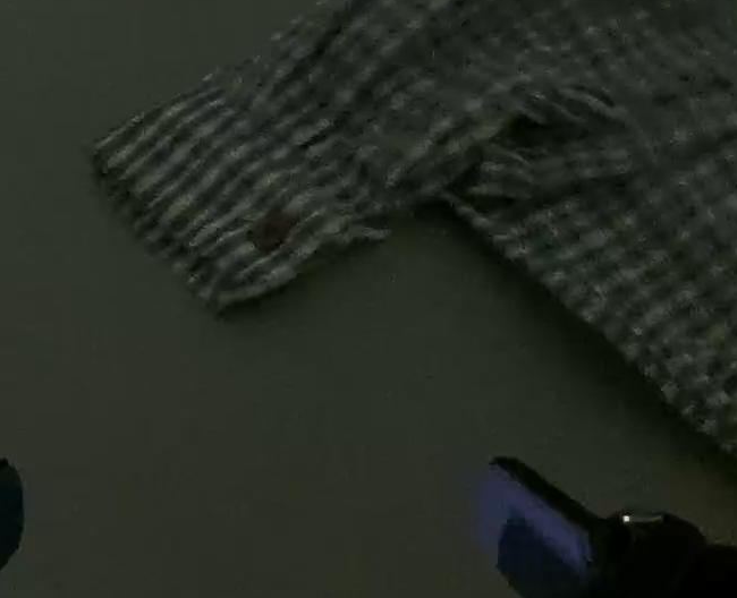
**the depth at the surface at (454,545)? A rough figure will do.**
10 inches or so.

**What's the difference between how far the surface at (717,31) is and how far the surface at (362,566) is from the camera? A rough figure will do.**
Roughly 2 inches farther from the camera.

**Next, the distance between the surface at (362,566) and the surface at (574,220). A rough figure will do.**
Roughly 5 inches in a straight line.

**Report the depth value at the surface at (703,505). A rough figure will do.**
Estimated at 10 inches.

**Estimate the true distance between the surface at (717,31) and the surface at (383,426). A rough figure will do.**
Somewhere around 8 inches.

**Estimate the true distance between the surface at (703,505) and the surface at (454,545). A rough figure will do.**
They're about 3 inches apart.

